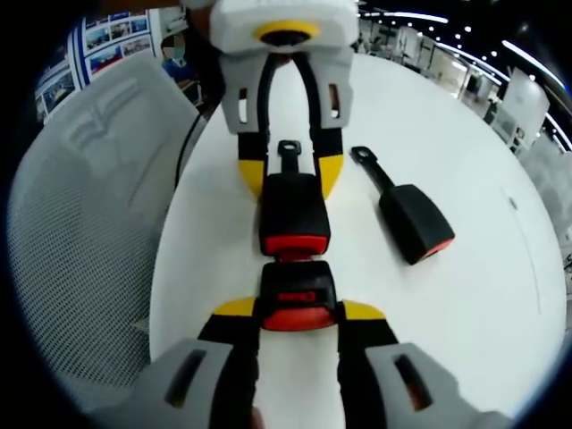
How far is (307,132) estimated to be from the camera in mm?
247

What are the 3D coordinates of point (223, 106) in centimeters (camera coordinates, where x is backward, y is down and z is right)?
(-11.4, -8.2, -5.0)

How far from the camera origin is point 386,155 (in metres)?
0.223

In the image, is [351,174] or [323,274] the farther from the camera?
[351,174]

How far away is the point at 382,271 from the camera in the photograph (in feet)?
0.460

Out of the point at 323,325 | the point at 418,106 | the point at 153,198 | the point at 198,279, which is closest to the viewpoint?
the point at 323,325

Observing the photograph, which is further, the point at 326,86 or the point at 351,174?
the point at 351,174

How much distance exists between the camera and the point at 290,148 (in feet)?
0.715

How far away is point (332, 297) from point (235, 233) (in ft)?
0.321

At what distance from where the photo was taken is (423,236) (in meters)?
0.124

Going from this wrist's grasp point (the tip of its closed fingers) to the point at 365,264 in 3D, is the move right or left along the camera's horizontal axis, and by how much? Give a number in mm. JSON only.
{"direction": "right", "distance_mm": 57}

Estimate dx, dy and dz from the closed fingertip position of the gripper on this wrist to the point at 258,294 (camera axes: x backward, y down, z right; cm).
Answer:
(-0.8, -0.5, -2.9)

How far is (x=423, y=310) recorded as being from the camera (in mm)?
118

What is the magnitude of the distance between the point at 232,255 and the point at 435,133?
1.396 ft

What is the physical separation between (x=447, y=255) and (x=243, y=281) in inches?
7.81

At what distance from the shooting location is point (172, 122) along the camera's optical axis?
219 millimetres

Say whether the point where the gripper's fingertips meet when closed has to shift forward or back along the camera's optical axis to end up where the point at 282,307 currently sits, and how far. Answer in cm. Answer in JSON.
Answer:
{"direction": "back", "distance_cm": 2.0}

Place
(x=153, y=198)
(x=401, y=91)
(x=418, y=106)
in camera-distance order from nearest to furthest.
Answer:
1. (x=153, y=198)
2. (x=418, y=106)
3. (x=401, y=91)

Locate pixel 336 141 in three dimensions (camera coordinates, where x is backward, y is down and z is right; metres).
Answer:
(-0.136, -0.060, 0.035)

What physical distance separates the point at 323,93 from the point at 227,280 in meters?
0.159

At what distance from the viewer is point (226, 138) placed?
9.58 inches

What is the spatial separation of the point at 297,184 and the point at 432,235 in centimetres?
12.2

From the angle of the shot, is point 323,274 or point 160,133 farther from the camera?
point 160,133

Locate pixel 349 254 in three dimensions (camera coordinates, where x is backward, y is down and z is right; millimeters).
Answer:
(-150, 29, 47)

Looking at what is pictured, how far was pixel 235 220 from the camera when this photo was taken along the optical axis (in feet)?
0.556

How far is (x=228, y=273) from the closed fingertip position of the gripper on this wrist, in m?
0.060

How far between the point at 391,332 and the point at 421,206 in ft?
0.402
